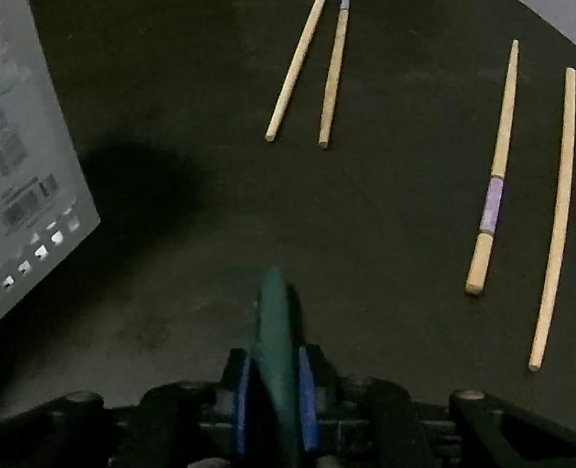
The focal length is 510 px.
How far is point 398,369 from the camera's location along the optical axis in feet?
0.570

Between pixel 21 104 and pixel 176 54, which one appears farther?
pixel 176 54

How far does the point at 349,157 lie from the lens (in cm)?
25.4

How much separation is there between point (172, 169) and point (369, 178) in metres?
0.098

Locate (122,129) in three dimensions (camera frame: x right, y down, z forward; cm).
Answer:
(-9.5, -6.0, 28.2)

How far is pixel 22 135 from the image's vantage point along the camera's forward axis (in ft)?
0.560

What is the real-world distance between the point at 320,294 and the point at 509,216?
0.097 m

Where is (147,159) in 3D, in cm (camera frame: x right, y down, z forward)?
(-7.3, -3.9, 26.1)

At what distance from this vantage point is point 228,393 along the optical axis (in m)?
0.101

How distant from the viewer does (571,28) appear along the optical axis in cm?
34.9

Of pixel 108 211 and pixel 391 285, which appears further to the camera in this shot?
pixel 108 211

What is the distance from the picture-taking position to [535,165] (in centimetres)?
24.4

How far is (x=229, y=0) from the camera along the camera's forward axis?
408 mm

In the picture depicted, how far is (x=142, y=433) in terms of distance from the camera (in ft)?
0.244

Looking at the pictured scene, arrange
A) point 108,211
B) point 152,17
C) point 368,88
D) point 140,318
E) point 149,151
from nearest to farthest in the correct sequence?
point 140,318
point 108,211
point 149,151
point 368,88
point 152,17

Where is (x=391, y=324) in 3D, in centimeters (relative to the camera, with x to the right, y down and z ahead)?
(3.9, 3.4, 18.7)

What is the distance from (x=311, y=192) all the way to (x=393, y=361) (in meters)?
0.093

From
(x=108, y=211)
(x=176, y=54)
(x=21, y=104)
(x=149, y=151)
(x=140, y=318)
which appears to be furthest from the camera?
(x=176, y=54)

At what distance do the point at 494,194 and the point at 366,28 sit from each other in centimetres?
19.1

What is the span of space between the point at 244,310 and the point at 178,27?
10.74 inches

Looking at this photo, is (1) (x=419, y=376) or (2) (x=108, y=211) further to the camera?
(2) (x=108, y=211)

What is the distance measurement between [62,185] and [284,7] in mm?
269

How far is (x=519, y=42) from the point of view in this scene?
34.0 centimetres
